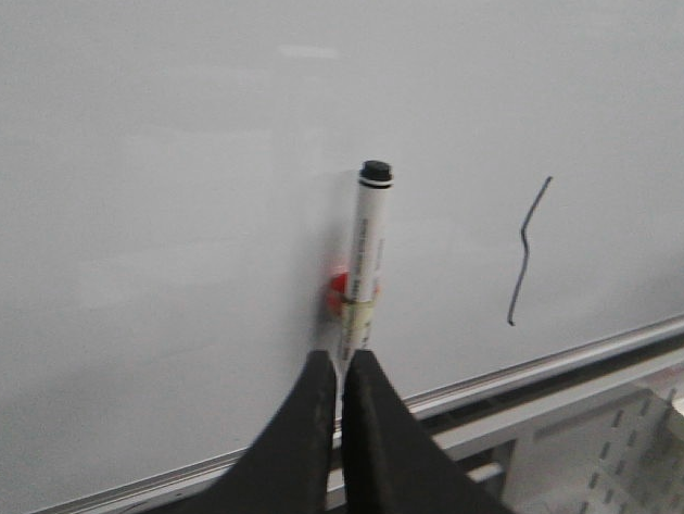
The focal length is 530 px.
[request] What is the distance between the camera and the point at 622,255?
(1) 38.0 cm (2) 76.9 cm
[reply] 1
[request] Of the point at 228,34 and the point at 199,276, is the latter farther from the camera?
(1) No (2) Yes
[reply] 2
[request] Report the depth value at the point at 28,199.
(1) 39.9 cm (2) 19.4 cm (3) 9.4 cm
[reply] 2
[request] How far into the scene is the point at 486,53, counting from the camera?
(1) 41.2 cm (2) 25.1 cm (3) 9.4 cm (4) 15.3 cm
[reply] 2
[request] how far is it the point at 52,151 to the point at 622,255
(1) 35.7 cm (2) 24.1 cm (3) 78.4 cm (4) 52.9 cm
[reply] 1
